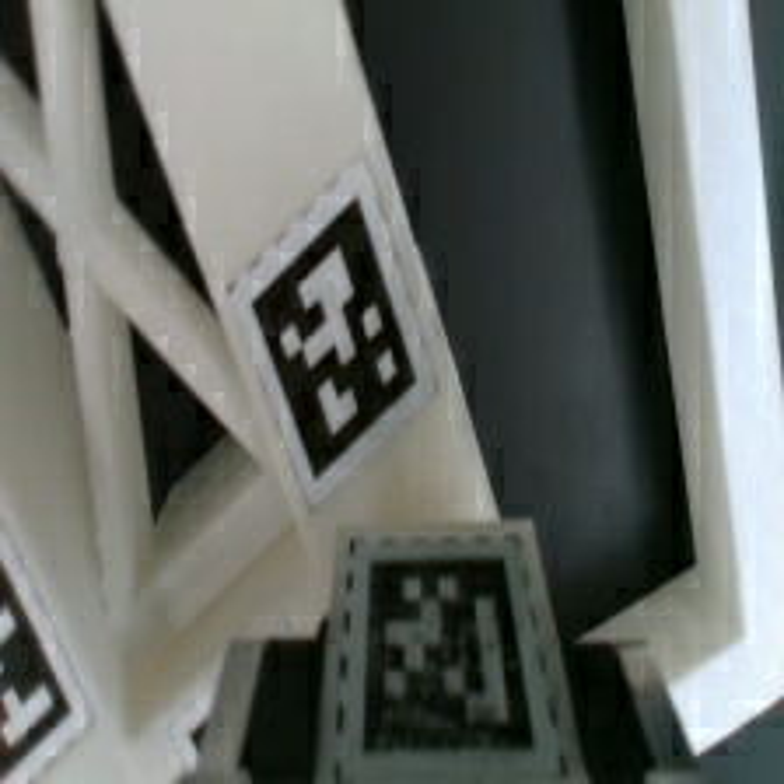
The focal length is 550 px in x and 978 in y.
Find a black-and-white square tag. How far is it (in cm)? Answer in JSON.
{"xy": [327, 320], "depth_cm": 9.6}
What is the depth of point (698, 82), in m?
0.154
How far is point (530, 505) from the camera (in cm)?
20.7
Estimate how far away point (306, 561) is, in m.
0.105
